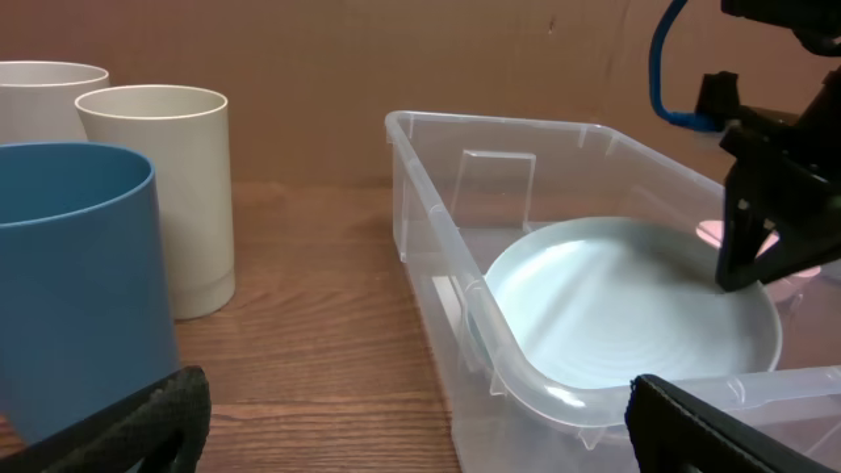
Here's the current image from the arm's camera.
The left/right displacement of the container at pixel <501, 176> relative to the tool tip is 9.4 cm to the right.
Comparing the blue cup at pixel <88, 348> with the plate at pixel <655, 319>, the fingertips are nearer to the blue cup.
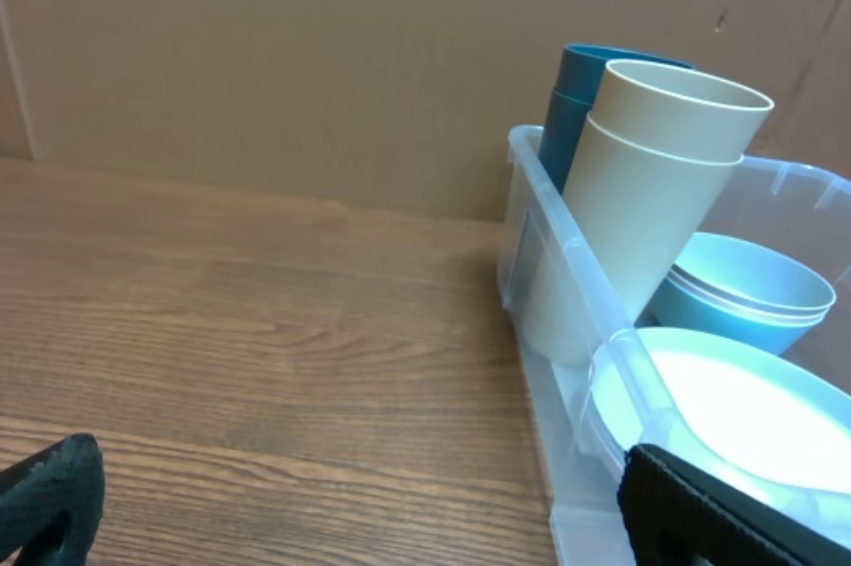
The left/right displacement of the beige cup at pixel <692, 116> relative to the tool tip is 16.7 cm to the right.
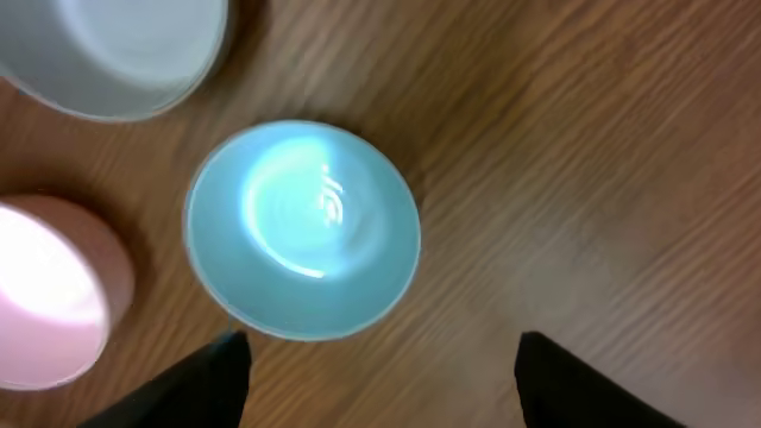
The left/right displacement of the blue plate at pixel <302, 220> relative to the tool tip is 4.9 cm to the left.
